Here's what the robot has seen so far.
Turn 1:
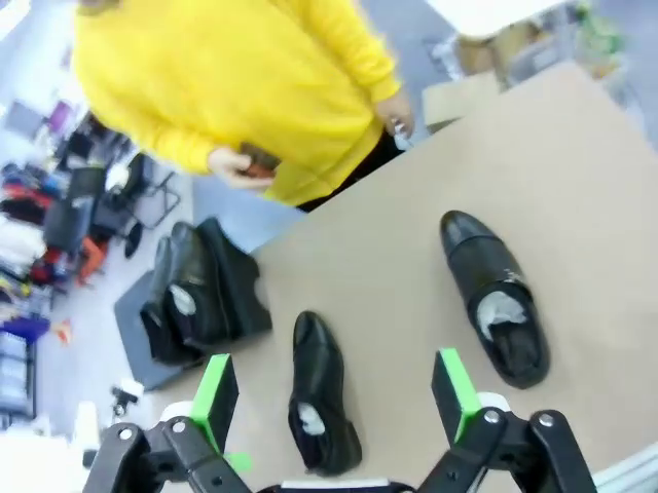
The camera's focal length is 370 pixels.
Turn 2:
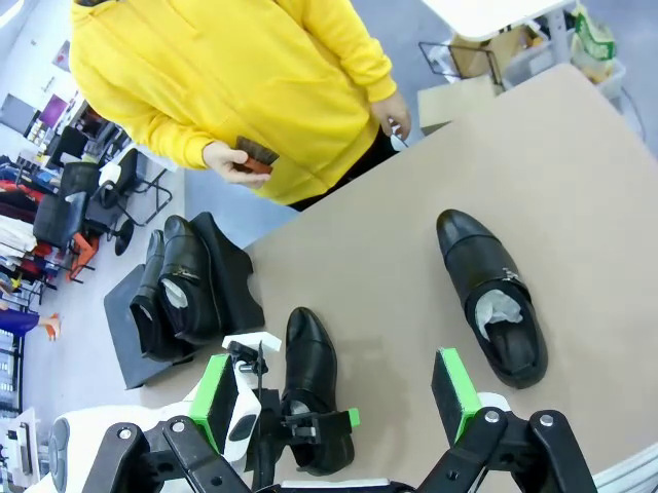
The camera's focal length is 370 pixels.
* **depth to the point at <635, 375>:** 34.0 centimeters.
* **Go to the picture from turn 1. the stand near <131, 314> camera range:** 83.0 centimeters.
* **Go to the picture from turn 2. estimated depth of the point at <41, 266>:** 353.0 centimeters.
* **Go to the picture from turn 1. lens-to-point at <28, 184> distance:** 298.2 centimeters.
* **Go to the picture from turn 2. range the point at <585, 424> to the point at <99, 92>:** 95.8 centimeters.
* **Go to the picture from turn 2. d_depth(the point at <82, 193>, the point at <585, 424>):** 217.0 centimeters.
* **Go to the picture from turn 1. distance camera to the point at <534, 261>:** 46.5 centimeters.
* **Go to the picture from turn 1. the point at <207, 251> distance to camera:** 68.2 centimeters.
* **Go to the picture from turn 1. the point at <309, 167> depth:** 83.9 centimeters.
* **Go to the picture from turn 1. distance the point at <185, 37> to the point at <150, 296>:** 48.2 centimeters.
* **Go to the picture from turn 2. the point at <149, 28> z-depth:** 49.3 centimeters.
